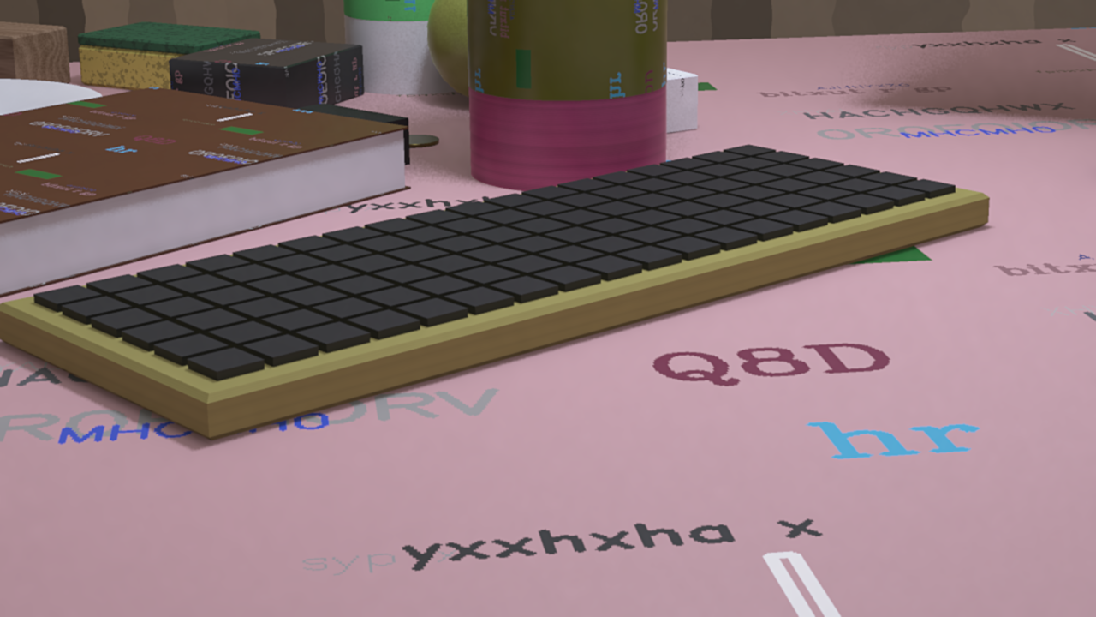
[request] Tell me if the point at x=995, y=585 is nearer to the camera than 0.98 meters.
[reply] Yes.
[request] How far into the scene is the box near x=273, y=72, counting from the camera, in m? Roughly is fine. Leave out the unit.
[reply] 1.00
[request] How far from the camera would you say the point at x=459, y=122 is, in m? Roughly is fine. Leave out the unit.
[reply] 1.00
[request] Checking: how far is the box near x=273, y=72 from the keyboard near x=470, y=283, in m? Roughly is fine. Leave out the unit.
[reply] 0.39
